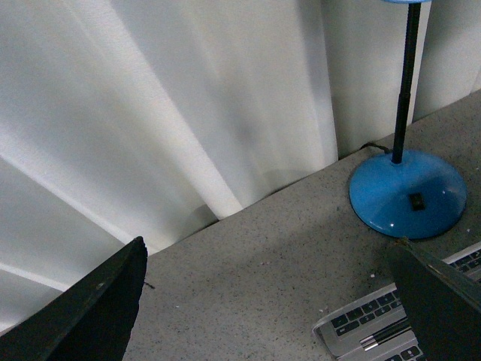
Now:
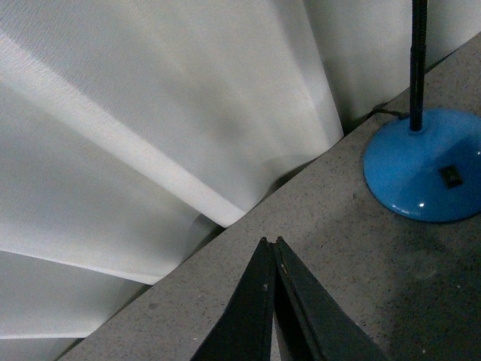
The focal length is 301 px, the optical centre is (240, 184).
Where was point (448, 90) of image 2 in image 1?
[428, 139]
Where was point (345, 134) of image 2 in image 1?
[339, 159]
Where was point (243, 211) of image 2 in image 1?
[241, 206]
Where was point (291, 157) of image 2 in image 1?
[291, 170]
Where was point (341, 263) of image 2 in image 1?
[317, 260]
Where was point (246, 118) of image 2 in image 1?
[260, 126]
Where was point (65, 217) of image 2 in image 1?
[98, 170]
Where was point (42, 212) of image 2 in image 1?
[83, 161]
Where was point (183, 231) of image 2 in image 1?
[185, 213]
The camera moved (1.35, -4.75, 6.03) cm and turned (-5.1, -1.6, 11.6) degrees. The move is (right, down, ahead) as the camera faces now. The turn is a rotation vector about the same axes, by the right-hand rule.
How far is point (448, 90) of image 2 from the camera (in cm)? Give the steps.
Same point in image 1: (428, 139)
Lens distortion: small
Corrected for the turn = (428, 139) rotated by (5.1, 1.6, -11.6) degrees = (428, 71)
Disparity in x = 428 - 448 = -20 px
Pixels from centre = 428 - 240 = 188 px
Depth = (focal length * move right - pixels from centre * move ahead) / disparity = (301 * 1.35 - 188 * 6.03) / (-20) = (406.35 - 1133.64) / (-20) = -727.29 / (-20) = 36.4 cm
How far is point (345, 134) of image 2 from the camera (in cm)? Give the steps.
Same point in image 1: (339, 159)
Lens distortion: small
Corrected for the turn = (339, 159) rotated by (5.1, 1.6, -11.6) degrees = (340, 111)
Disparity in y = 111 - 134 = -23 px
Pixels from centre = 111 - 184 = -73 px
Depth = (focal length * move down - pixels from centre * move ahead) / disparity = (301 * (-4.75) - (-73) * 6.03) / (-23) = (-1429.75 - (-440.19)) / (-23) = -989.56 / (-23) = 43.0 cm
